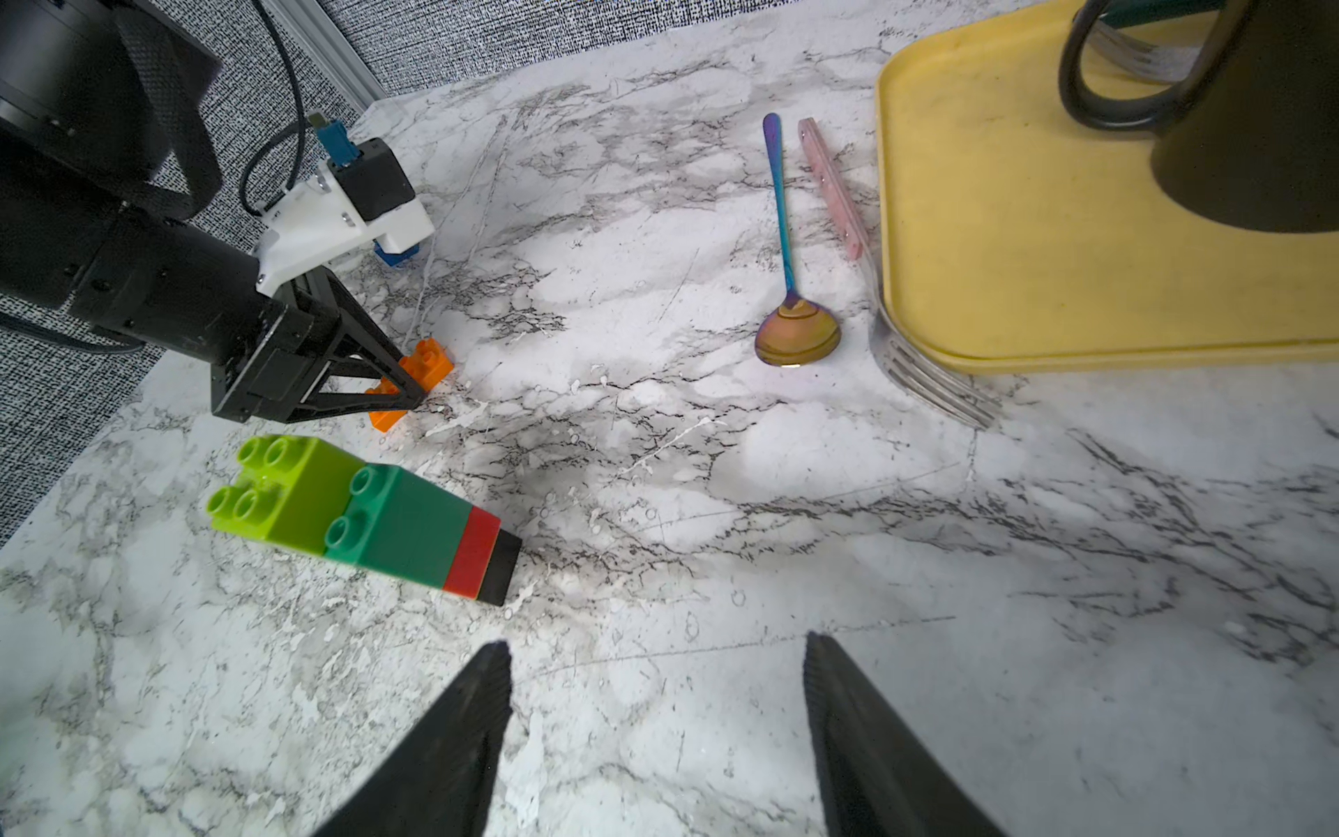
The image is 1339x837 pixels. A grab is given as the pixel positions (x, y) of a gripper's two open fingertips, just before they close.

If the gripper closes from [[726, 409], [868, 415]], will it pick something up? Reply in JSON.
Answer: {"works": false, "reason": "misses"}

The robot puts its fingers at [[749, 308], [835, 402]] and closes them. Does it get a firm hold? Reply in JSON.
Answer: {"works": true}

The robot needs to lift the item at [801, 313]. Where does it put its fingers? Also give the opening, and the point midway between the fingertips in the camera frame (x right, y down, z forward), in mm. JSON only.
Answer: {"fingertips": [[741, 307], [862, 398]], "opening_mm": 82, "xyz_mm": [71, -27, 233]}

